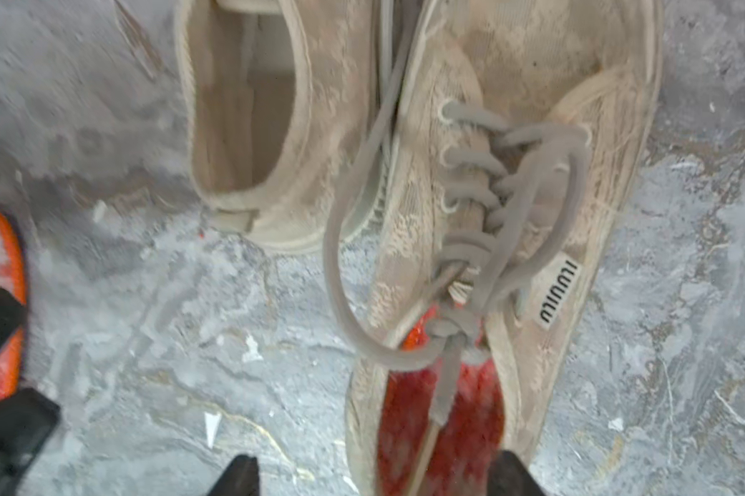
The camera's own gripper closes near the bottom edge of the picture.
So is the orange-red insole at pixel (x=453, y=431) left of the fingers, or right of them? right
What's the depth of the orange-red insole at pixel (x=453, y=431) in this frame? around 16.7 cm
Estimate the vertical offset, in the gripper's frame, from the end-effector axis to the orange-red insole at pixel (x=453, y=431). 5.1 cm down
